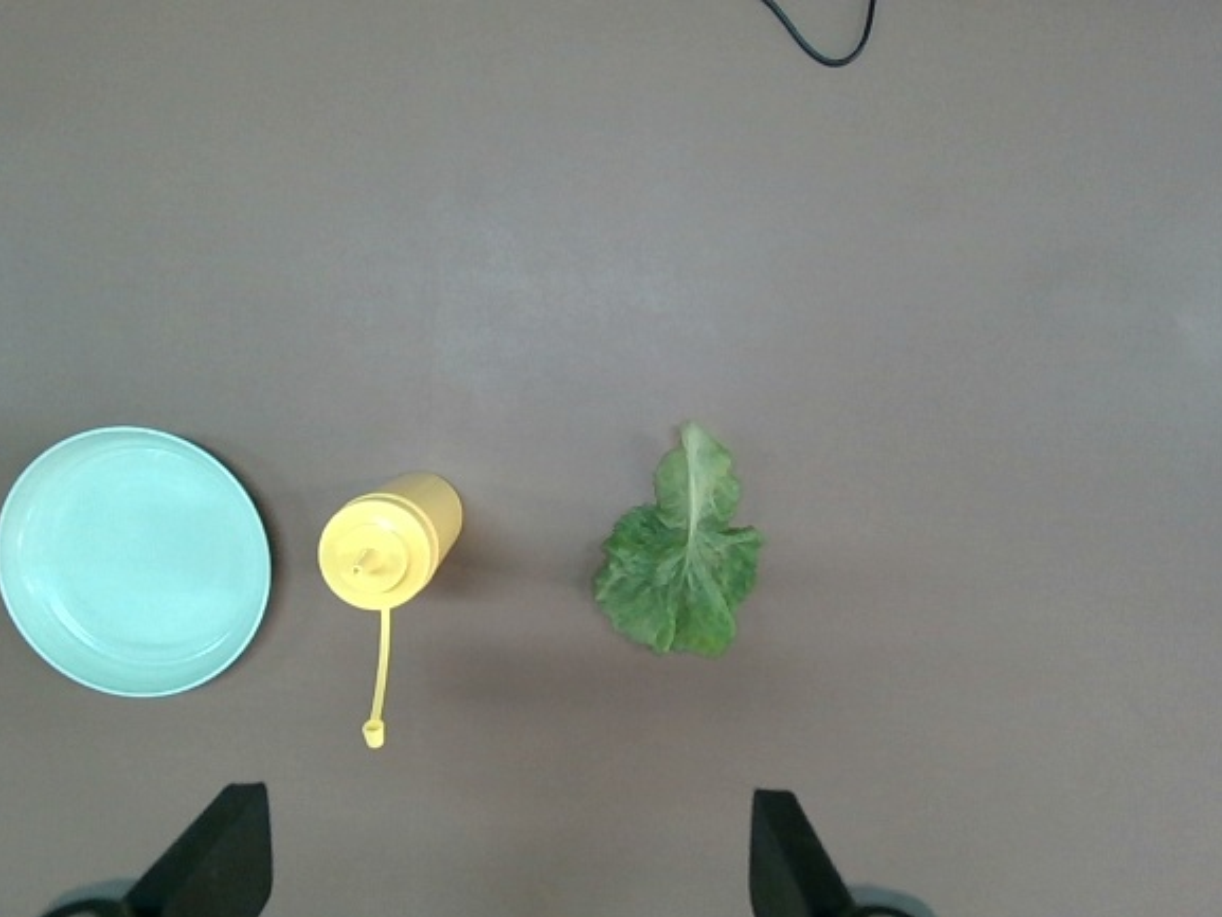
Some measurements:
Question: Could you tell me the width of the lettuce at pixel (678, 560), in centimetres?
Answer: 10.8cm

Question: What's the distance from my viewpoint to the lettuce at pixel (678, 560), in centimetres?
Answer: 59.2cm

